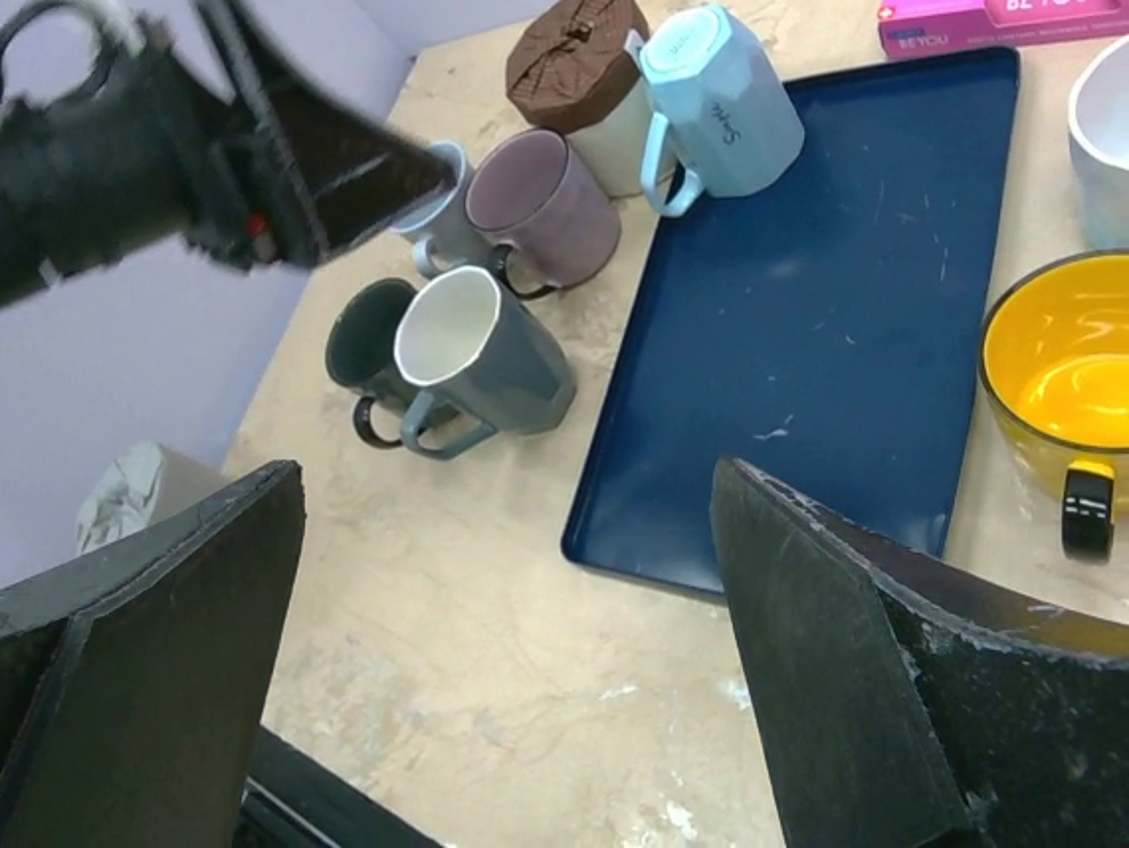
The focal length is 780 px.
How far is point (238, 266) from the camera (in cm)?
29.9
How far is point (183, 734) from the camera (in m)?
0.10
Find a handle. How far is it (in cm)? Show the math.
Location: (1092, 482)
Endpoints: (1086, 559), (1089, 462)
Apparent size = sqrt((1089 - 1086)^2 + (559 - 462)^2) = 97 px
Real size: about 3.7 cm
Depth = focal length * real size / apparent size = 780 * 3.7 / 97 = 29.8 cm
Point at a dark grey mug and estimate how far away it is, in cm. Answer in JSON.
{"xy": [361, 367], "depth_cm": 59.0}
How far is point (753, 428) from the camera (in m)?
0.46
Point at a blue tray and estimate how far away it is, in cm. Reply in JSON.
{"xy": [801, 341], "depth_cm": 46.6}
